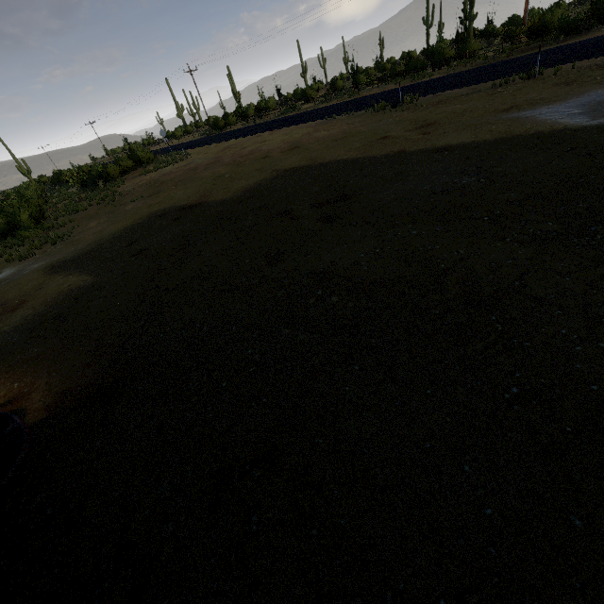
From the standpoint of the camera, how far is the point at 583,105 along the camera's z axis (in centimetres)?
905

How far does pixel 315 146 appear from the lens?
15.4 m

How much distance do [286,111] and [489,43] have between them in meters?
21.9

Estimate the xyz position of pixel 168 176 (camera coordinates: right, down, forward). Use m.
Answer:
(-9.70, -9.08, 21.94)

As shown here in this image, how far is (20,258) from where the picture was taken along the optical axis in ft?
45.6

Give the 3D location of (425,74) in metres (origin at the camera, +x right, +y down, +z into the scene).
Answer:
(10.38, -19.21, 25.45)

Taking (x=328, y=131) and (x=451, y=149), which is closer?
(x=451, y=149)

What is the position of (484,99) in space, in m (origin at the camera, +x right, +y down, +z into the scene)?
(7.85, -8.70, 12.98)

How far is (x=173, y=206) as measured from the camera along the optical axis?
13969mm

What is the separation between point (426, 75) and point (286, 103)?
3233cm

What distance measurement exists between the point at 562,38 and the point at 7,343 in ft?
107

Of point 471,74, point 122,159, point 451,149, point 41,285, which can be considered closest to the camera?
point 451,149

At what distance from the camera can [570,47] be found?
1714 cm

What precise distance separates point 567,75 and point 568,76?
20 centimetres

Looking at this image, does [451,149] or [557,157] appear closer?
[557,157]

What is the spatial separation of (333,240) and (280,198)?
14.4ft

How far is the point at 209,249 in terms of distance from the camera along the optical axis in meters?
8.09

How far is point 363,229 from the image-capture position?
6512 mm

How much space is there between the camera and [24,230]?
1842 cm

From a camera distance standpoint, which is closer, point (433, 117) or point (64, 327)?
point (64, 327)

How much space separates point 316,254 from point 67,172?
5247cm

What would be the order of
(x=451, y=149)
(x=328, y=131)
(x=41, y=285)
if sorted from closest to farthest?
(x=451, y=149)
(x=41, y=285)
(x=328, y=131)

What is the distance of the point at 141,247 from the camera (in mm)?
10117
